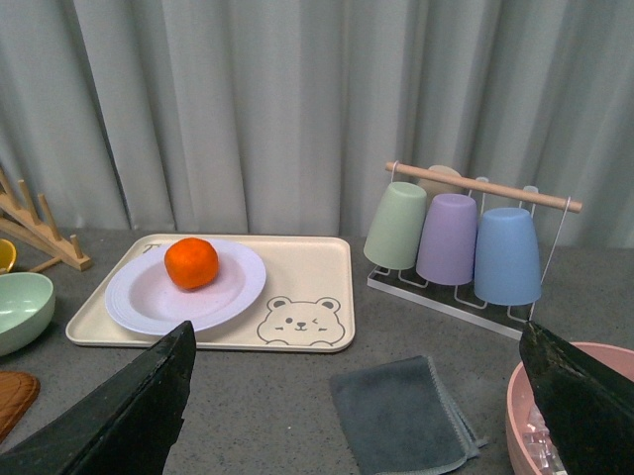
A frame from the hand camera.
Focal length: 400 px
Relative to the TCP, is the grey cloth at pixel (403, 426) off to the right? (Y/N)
Y

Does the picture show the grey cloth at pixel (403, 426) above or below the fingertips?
below

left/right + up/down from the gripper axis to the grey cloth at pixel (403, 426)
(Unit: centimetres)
right by 7.8 cm, then down by 28.7 cm

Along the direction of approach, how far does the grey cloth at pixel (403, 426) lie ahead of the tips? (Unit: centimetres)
17.3 cm

